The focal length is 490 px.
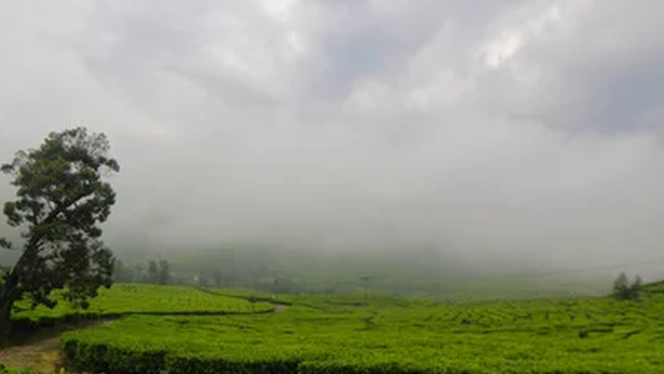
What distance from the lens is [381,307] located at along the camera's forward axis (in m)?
75.0

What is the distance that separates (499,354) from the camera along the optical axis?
11426 mm

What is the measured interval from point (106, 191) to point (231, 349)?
12758 mm

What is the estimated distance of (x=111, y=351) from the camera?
13305mm

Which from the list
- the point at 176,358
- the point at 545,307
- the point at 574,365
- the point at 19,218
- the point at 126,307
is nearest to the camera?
the point at 574,365

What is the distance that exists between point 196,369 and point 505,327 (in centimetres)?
2629

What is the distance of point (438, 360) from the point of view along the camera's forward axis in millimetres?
9880

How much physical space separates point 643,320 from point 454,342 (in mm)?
26380

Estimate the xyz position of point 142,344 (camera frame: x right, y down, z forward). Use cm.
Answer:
(-537, 444, 1312)

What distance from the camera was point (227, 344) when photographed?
13.5 m

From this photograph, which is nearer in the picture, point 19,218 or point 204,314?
point 19,218

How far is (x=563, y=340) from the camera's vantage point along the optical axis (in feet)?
68.1

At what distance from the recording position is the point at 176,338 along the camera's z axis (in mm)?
14268

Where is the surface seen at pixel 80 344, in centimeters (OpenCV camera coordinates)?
(-812, 508, 1479)

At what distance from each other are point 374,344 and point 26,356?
12960 mm

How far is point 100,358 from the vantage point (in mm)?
13749

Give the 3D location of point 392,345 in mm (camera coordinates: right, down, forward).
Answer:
(1663, 4572, 14166)

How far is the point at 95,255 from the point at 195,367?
12645 millimetres

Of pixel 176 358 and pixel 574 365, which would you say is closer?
pixel 574 365

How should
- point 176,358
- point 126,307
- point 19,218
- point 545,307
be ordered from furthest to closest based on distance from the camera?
point 545,307 → point 126,307 → point 19,218 → point 176,358

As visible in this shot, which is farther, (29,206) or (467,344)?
(29,206)

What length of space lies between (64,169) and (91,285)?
5413 mm

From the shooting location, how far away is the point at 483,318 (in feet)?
141
